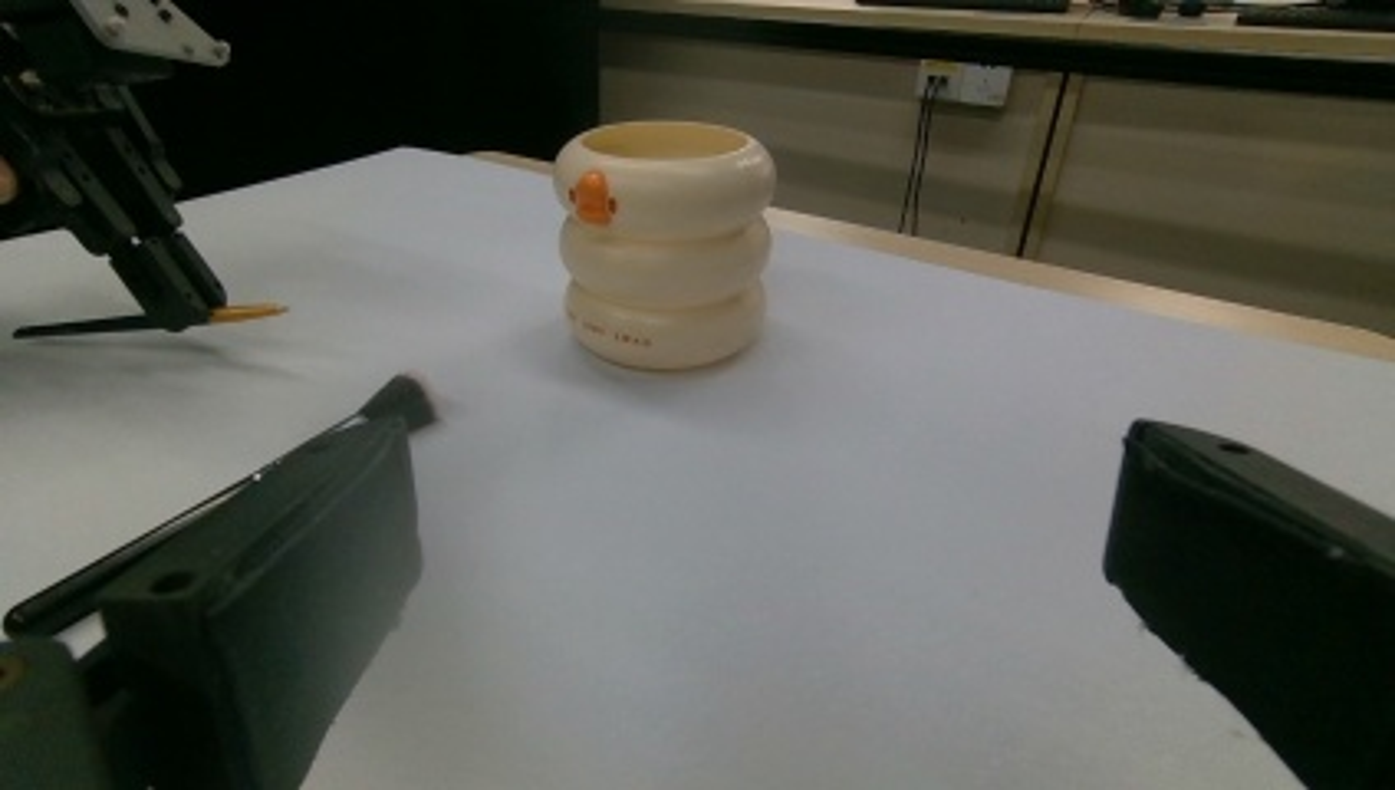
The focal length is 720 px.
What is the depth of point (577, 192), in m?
0.302
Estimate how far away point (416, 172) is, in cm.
62.8
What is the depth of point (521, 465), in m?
0.284
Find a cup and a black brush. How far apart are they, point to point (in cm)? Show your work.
Cup: pixel (666, 248), depth ≈ 30.9 cm
Black brush: pixel (399, 399), depth ≈ 29.7 cm
Difference across the image ≈ 12.9 cm
Depth difference = 30.9 − 29.7 = 1.2 cm
Total distance = √(difference across the image² + depth difference²) = √(12.9² + 1.2²) = 13.0 cm
